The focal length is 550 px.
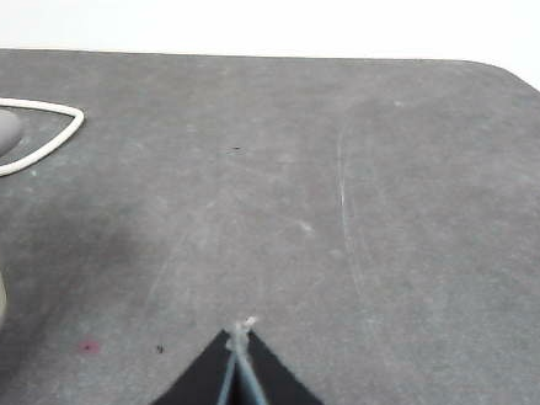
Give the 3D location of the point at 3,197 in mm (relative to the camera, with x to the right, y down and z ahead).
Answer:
(-194, -4, 398)

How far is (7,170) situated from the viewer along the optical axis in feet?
1.403

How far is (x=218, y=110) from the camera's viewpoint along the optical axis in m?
0.574

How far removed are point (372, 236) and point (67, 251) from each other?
20.5cm

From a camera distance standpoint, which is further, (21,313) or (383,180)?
(383,180)

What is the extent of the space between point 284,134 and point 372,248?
0.189m

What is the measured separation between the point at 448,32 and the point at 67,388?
0.669 meters

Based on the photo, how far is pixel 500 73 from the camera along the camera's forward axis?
0.756 m

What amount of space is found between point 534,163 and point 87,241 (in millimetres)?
391

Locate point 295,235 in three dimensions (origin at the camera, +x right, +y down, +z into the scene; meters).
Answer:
(0.018, 0.023, 0.384)

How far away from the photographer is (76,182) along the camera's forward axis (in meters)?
0.426

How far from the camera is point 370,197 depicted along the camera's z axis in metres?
0.437

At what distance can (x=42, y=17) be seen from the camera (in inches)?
27.51

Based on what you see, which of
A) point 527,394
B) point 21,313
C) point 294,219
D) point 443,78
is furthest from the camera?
point 443,78

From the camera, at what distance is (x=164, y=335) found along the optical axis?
291 millimetres

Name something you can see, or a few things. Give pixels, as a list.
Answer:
- white cord (59,144)

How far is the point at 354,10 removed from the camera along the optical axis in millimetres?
731

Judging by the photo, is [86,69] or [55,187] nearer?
[55,187]
